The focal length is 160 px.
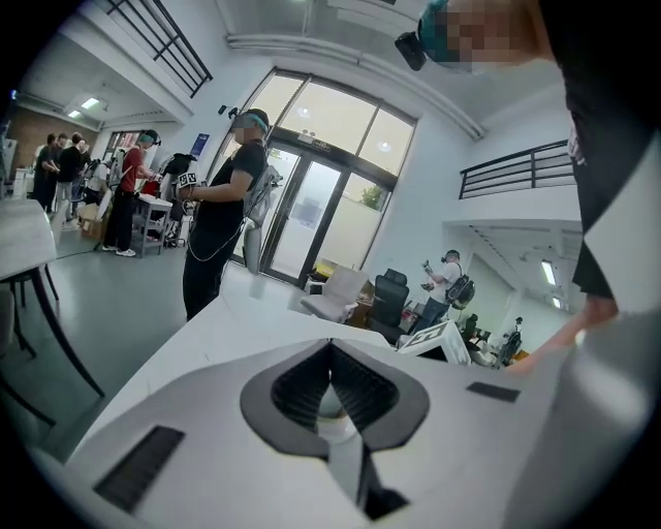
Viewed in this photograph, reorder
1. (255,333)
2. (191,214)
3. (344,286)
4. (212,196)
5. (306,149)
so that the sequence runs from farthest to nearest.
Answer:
(306,149) → (191,214) → (344,286) → (212,196) → (255,333)

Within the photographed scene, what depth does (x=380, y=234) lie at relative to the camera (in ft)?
8.978

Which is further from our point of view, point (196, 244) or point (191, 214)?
point (191, 214)

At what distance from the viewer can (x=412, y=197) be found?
2595mm

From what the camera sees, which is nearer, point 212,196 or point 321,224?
point 212,196

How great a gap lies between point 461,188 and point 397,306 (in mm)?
3001

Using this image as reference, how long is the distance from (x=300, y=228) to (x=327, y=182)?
40.10 inches

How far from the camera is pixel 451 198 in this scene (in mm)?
2621

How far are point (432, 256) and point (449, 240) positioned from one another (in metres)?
0.586

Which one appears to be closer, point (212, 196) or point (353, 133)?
point (212, 196)

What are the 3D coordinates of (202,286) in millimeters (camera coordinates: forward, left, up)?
(783, 756, -143)

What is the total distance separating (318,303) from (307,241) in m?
1.498

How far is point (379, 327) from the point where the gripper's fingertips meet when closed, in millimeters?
1672

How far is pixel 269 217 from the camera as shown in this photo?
2710 mm

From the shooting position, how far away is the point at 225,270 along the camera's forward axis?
234.3 centimetres

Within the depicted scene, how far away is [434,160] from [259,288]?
161.36 inches

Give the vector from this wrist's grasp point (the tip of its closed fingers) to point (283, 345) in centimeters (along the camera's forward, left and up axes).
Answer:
(28.9, 13.5, -17.9)

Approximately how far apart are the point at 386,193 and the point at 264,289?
2849 mm

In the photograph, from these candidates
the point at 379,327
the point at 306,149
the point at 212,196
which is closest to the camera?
the point at 212,196

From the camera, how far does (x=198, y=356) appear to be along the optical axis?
0.240 meters

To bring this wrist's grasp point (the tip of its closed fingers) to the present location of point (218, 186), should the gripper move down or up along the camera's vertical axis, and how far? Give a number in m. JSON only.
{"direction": "up", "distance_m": 0.457}

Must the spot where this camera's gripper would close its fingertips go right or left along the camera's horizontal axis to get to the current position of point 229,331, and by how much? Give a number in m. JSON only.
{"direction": "left", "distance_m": 0.272}

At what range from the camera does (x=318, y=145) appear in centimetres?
249.4

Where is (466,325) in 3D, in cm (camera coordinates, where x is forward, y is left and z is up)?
(312.7, -360.3, -165.2)

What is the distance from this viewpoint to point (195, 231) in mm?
727

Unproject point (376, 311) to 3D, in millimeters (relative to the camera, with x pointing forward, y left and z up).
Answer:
(1831, -589, -600)

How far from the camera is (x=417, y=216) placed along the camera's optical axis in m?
2.647
